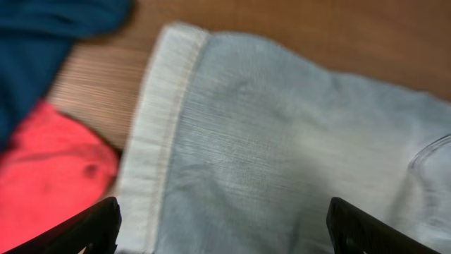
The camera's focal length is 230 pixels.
Exercise: find the lateral displacement from the fingertips to the denim seen at (294, 134). A rough figure will do. Write numbers in words.
seven centimetres right
Project the fingertip-to-denim seen at (294, 134) vector onto the approach axis: how long is it? A rough figure will do. Write numbers in words.
fourteen centimetres
